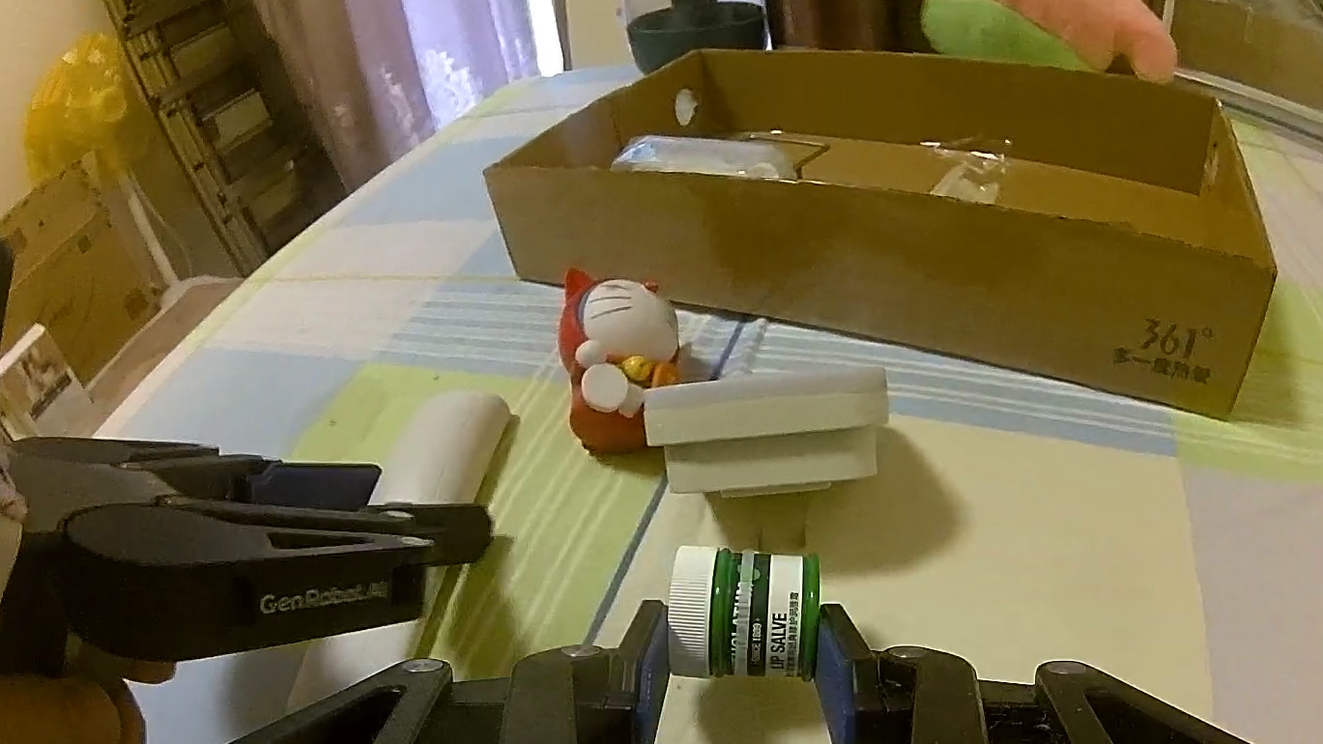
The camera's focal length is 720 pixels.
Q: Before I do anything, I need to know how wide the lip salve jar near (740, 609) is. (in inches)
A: 1.1 inches
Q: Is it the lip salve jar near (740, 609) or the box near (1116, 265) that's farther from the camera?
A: The box
